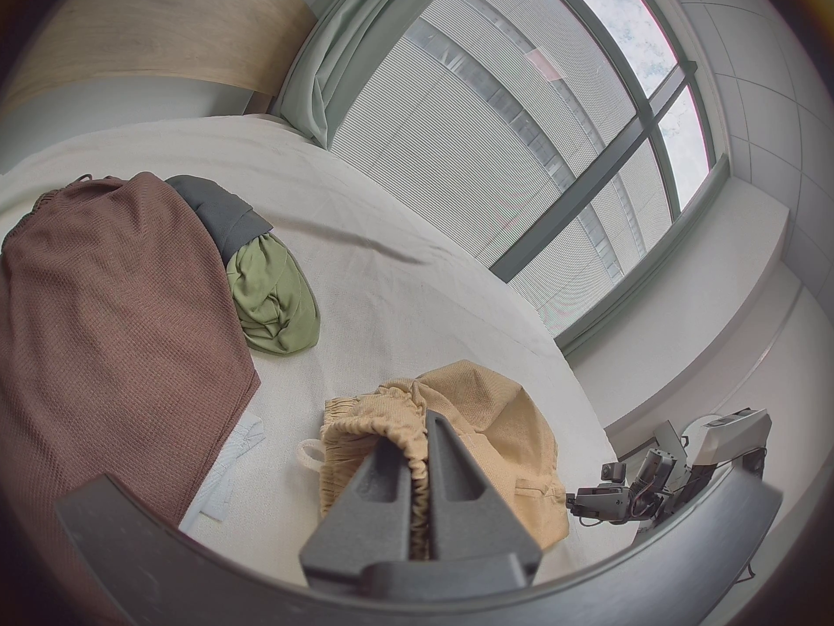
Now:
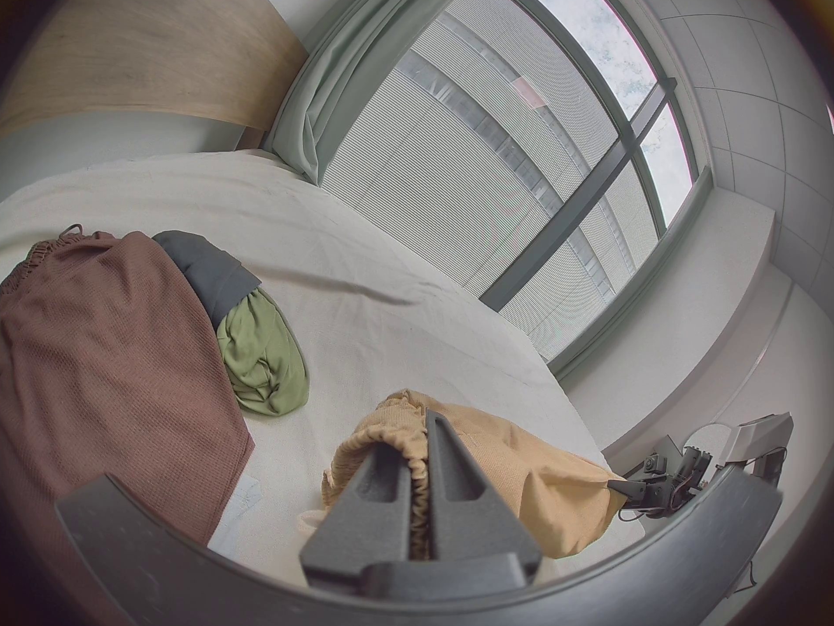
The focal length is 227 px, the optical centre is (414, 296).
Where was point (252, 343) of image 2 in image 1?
[262, 279]
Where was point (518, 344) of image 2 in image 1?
[526, 316]
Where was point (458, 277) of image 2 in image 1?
[467, 247]
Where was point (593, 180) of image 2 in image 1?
[607, 157]
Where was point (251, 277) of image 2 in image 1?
[262, 221]
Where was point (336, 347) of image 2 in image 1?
[347, 294]
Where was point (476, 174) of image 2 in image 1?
[489, 141]
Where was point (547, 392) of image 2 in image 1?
[553, 363]
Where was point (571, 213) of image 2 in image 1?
[583, 190]
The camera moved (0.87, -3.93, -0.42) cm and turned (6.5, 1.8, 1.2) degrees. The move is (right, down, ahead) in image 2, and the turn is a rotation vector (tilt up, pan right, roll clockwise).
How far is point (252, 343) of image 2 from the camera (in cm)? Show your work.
Same point in image 1: (262, 279)
Lens distortion: too large to triangulate
Depth by eye ≈ 19.9 cm
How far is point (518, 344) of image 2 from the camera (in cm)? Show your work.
Same point in image 1: (526, 316)
Lens distortion: small
Corrected for the turn = (526, 316) rotated by (-6.5, -1.8, -1.2) degrees = (520, 340)
Parallax in y = 340 - 344 = -4 px, too small to triangulate
Depth by eye ≈ 116.5 cm
